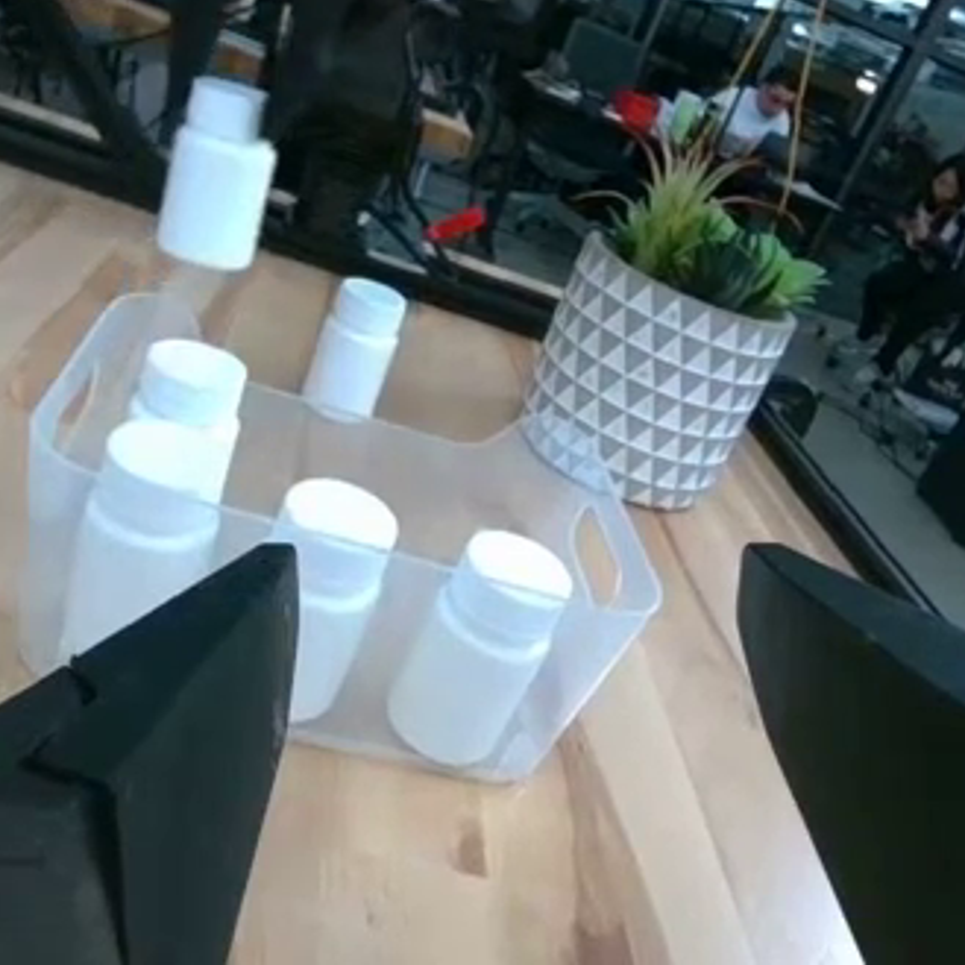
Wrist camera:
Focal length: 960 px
(1) What's the forward offset of the potted plant seen at (687, 288) from the fingertips along the tool axis? Answer in cm. Round it. Write numbers in words.
Solution: Forty-three centimetres.
(2) L/R offset to the potted plant seen at (687, 288) from the tips? Answer in cm. Round it. Write numbers in words.
Solution: Twelve centimetres to the right.
(3) Is the cap seen at (195, 379) on the gripper's right or left side?
Solution: Left.
(4) How far must the end effector move forward until its tips are level with the cap seen at (195, 379)? Answer in cm. Round it. Write numbers in words.
Solution: Seventeen centimetres.
